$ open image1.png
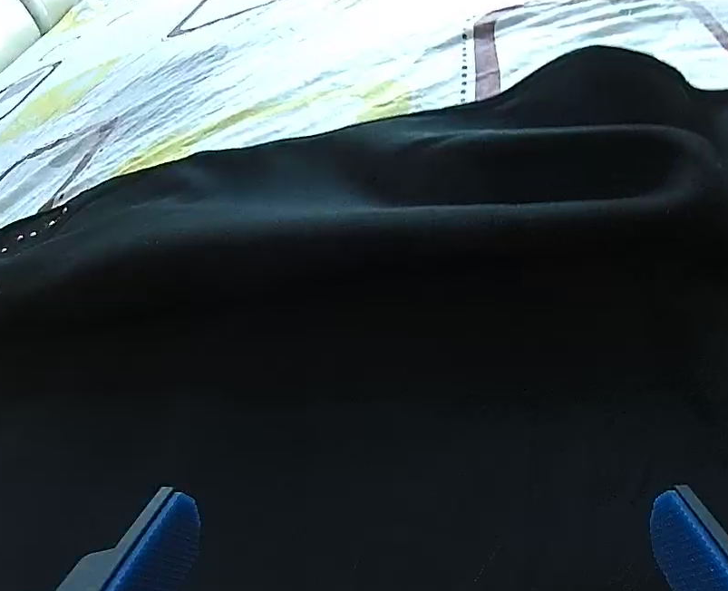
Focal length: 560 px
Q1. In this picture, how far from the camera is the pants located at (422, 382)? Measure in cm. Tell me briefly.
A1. Looks like 19.9cm.

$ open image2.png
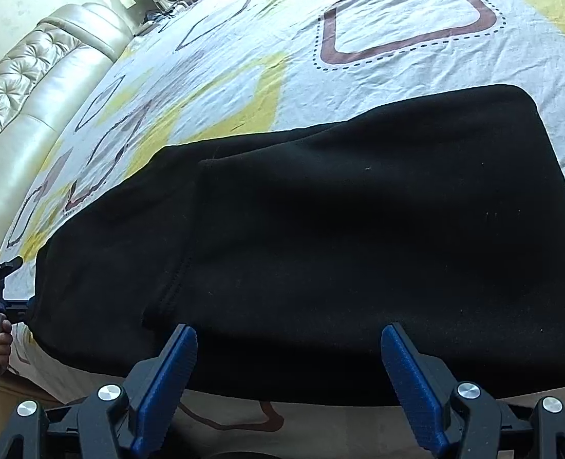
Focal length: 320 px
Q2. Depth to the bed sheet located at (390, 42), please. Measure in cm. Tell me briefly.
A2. Looks like 27.6cm.

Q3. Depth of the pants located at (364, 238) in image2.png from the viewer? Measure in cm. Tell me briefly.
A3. Roughly 15.2cm.

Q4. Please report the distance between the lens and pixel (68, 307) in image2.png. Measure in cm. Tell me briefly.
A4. About 29.0cm from the camera.

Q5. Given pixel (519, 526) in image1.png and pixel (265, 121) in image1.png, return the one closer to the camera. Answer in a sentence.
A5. The closer one is pixel (519, 526) in image1.png.

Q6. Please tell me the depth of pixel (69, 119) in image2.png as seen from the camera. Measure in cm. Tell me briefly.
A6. Roughly 115.6cm from the viewpoint.

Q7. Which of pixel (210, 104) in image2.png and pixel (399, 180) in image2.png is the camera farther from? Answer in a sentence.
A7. Pixel (210, 104) in image2.png is farther.

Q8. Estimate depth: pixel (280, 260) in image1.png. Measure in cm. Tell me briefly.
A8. Around 23.8cm.

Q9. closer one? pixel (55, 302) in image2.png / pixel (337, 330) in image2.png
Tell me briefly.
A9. Looks like pixel (337, 330) in image2.png.

